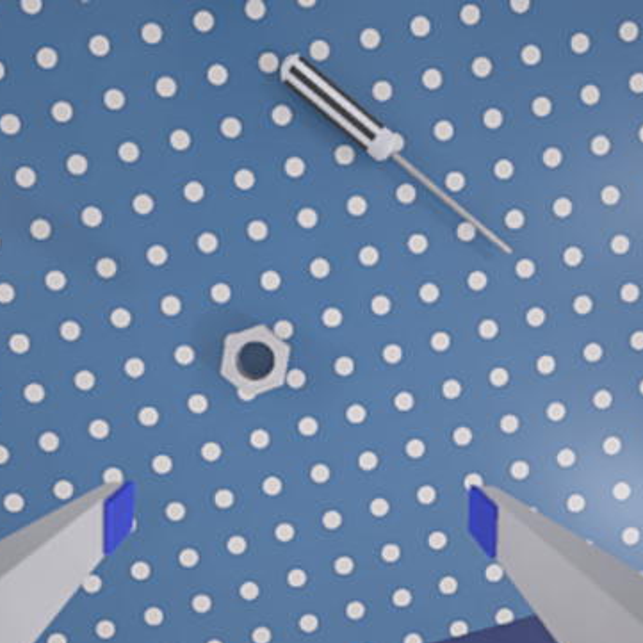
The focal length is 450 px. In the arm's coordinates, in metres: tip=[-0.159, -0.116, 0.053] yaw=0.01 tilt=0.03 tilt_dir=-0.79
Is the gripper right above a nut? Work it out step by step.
Nut: at (236, 371)
Spot straight below the gripper: (299, 414)
Offset right in the image ≈ -0.033 m
Offset up in the image ≈ 0.025 m
Image right, in the arm's axes = (cos(yaw), sin(yaw)) = (cos(0.01), sin(0.01)) = (1.000, 0.010)
Image up, in the arm's axes = (-sin(yaw), cos(yaw)) = (-0.010, 1.000)
Move = offset right × image right + offset up × image up = -0.033 × (1.000, 0.010) + 0.025 × (-0.010, 1.000) = (-0.033, 0.025) m
Goal = tip + move = (-0.159, -0.116) + (-0.033, 0.025) = (-0.192, -0.091) m
Distance to move = √((-0.033)² + 0.025²) = 0.041 m
Lined up (within 0.02 m)? 0.041 ≥ 0.02, so no
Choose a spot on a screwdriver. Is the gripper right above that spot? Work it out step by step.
Screwdriver: at (358, 125)
Spot straight below the gripper: (299, 414)
Offset right in the image ≈ 0.025 m
Offset up in the image ≈ 0.150 m
Image right, in the arm's axes = (cos(yaw), sin(yaw)) = (cos(0.01), sin(0.01)) = (1.000, 0.010)
Image up, in the arm's axes = (-sin(yaw), cos(yaw)) = (-0.010, 1.000)
Move = offset right × image right + offset up × image up = 0.025 × (1.000, 0.010) + 0.150 × (-0.010, 1.000) = (0.024, 0.150) m
Goal = tip + move = (-0.159, -0.116) + (0.024, 0.150) = (-0.135, 0.034) m
Distance to move = √(0.024² + 0.150²) = 0.152 m
Lined up (within 0.02 m)? 0.152 ≥ 0.02, so no
